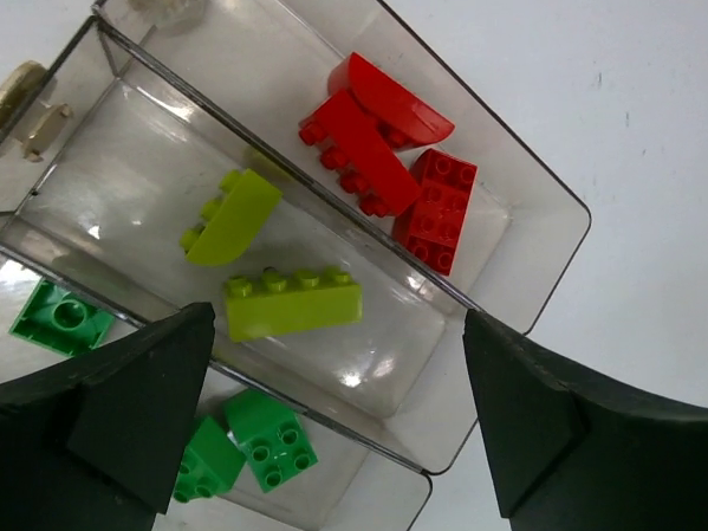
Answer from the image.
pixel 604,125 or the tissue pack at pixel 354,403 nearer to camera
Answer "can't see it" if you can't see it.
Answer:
can't see it
